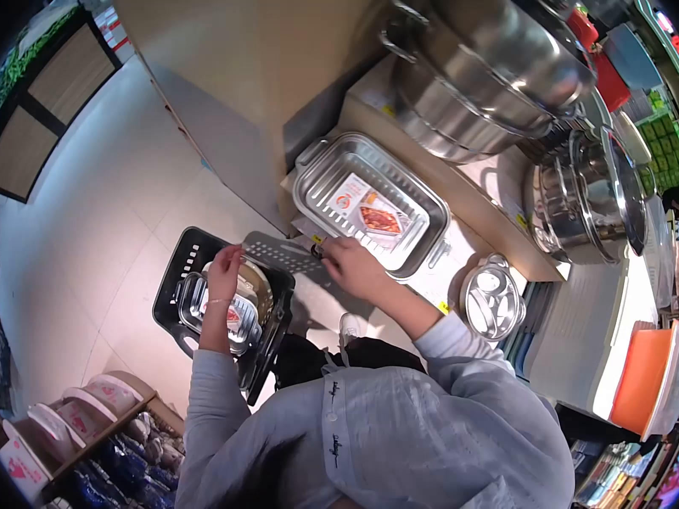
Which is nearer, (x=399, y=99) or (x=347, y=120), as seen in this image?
(x=399, y=99)

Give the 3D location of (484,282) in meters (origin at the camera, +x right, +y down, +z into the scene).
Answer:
(0.358, 0.069, 0.579)

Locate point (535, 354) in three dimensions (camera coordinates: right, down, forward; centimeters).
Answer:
(51.5, 26.2, 51.3)

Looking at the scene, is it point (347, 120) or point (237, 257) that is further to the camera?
point (347, 120)

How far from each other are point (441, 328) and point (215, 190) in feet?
4.082

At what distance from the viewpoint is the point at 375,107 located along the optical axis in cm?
45.2

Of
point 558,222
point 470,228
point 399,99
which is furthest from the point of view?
point 470,228

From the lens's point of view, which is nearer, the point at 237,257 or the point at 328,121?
the point at 237,257

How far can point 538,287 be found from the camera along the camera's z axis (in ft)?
2.106

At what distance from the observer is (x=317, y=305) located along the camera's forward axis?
1.338 meters

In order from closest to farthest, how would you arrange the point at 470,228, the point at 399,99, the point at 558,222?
1. the point at 399,99
2. the point at 558,222
3. the point at 470,228

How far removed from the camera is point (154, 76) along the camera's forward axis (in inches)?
17.49

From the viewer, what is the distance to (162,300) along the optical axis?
2.754ft

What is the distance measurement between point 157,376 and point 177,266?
842 mm

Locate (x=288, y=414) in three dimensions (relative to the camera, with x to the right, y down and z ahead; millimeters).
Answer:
(-63, 190, 266)

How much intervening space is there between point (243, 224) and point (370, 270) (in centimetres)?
107.5

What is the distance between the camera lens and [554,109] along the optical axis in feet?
0.793

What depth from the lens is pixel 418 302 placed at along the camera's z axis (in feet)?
1.200

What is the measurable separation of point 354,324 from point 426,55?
1.234 meters

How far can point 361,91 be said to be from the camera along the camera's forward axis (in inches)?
17.44

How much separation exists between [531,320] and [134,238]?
6.181ft

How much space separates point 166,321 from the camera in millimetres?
841

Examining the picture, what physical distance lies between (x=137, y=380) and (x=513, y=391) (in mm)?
1857
